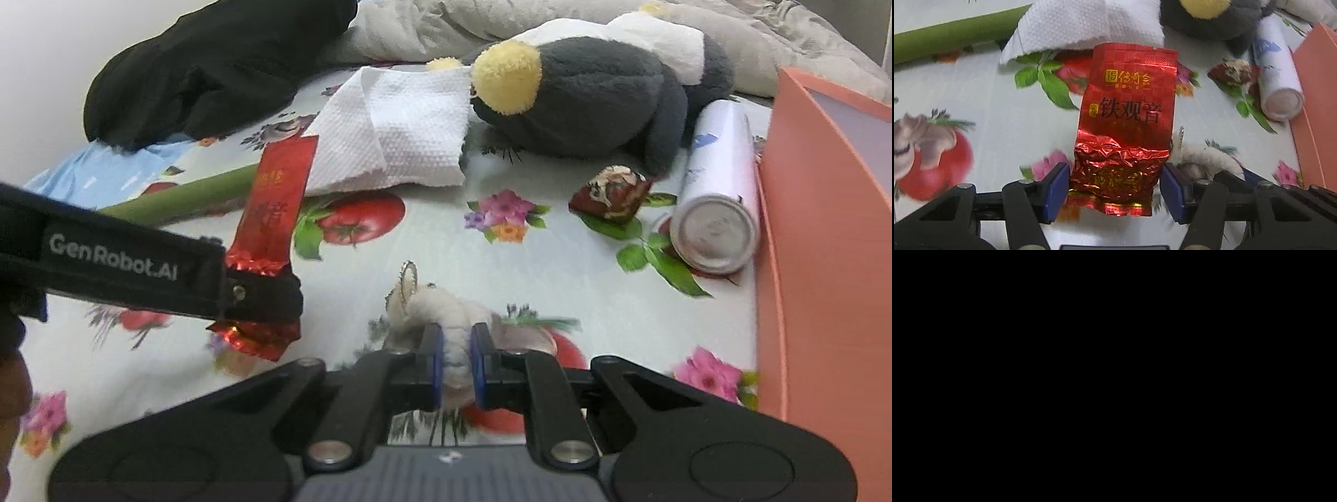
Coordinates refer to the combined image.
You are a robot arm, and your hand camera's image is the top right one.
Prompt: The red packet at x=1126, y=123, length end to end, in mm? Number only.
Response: 97

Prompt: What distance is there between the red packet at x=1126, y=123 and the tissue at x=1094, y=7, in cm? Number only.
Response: 15.3

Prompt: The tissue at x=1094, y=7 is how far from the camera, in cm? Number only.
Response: 26.2

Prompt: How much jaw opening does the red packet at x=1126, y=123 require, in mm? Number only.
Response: 53

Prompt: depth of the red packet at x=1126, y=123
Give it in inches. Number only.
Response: 6.0

